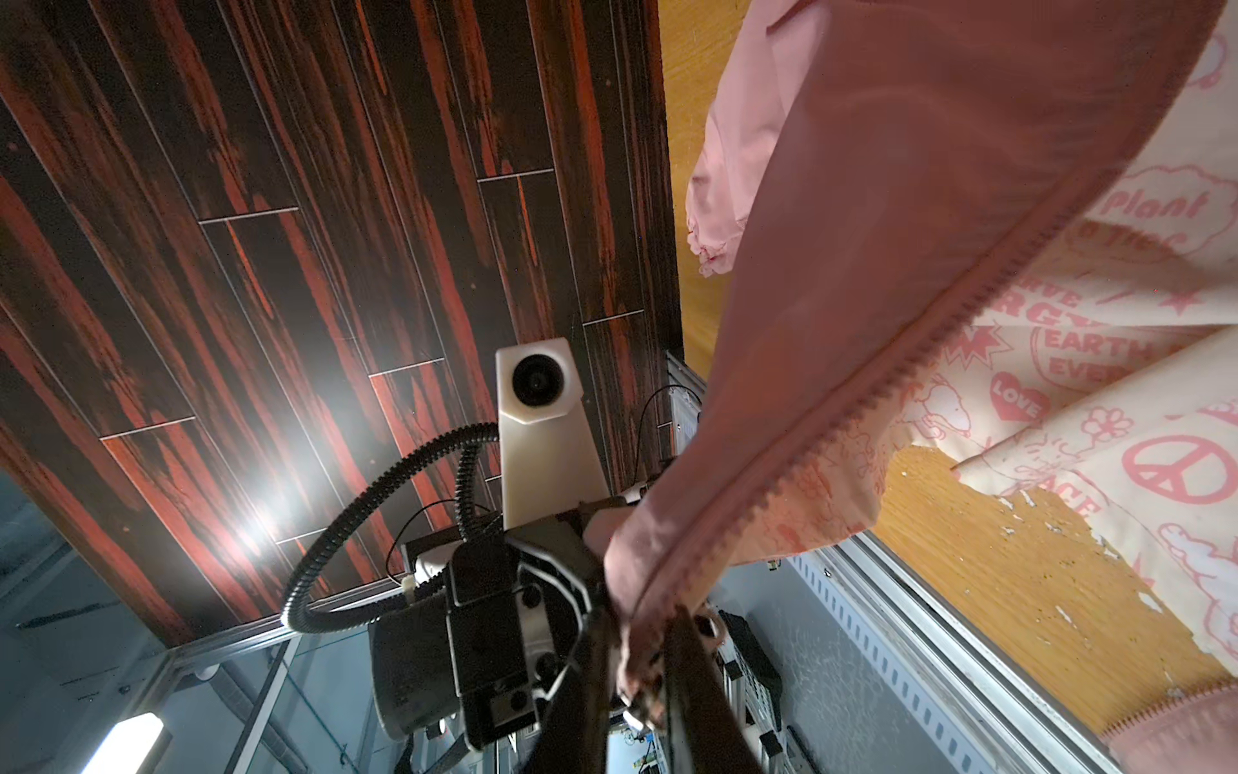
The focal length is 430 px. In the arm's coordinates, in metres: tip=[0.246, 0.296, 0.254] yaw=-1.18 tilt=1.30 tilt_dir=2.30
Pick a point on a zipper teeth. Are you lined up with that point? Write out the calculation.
Zipper teeth: pixel (1132, 721)
Where the gripper would land if lowered straight down: right of the image
Gap right in the image ≈ 0.066 m (measured parallel to the ground, though from here the point appears left of the landing spot)
Gap up in the image ≈ -0.162 m
Image right, in the arm's axes = (cos(yaw), sin(yaw)) = (cos(-1.18), sin(-1.18)) = (0.381, -0.925)
Image up, in the arm's axes = (-sin(yaw), cos(yaw)) = (0.925, 0.381)
Move = gap right × image right + gap up × image up = 0.066 × (0.381, -0.925) + (-0.162) × (0.925, 0.381) = (-0.125, -0.123) m
Target = tip + move = (0.246, 0.296) + (-0.125, -0.123) = (0.121, 0.173) m
Distance to move = √((-0.125)² + (-0.123)²) = 0.175 m
Lined up (within 0.02 m)? 0.175 ≥ 0.02, so no
